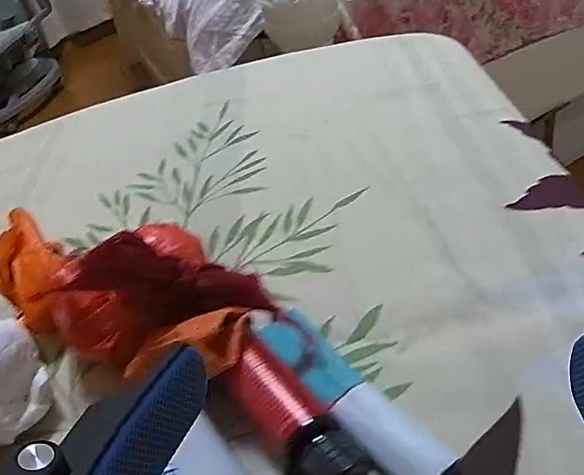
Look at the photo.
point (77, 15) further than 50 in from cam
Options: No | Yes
Yes

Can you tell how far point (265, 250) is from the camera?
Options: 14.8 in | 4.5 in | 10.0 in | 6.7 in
10.0 in

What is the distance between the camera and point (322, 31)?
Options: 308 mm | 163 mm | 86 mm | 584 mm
584 mm

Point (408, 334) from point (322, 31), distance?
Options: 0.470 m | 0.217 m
0.470 m

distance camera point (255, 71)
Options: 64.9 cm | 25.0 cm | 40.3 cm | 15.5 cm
40.3 cm

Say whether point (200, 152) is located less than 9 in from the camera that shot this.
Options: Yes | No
No

